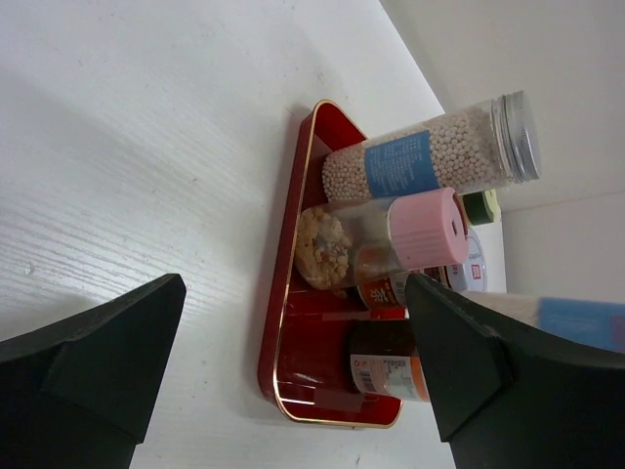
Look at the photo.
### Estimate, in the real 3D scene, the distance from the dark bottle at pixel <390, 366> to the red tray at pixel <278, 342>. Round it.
0.10 m

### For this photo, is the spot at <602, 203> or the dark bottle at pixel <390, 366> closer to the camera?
the dark bottle at pixel <390, 366>

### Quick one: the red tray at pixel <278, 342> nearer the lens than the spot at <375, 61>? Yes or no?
yes

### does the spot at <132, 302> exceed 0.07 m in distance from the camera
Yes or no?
yes

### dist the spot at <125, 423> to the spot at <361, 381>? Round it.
0.21 m

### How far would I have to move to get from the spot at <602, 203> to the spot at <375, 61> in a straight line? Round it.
0.68 m

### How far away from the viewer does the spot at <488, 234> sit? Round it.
0.75 m

